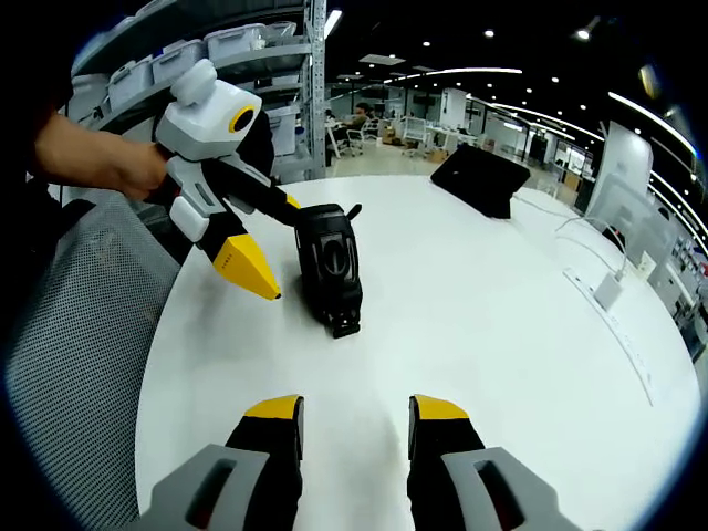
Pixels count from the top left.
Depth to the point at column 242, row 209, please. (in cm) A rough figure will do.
22

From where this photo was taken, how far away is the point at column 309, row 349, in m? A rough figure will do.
0.19

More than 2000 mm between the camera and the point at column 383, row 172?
Yes

